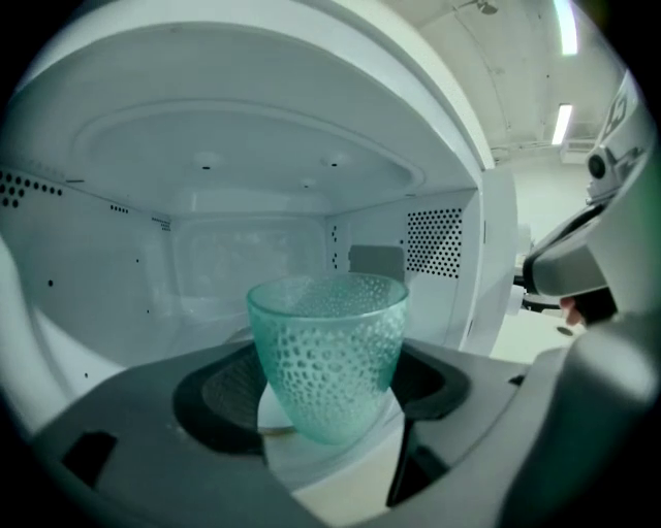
The depth of pixel 387,154 is 3 in.
From the viewpoint of this photo, pixel 417,250 is 6 in away.
The z-distance from the camera to pixel 465,216 is 4 in.
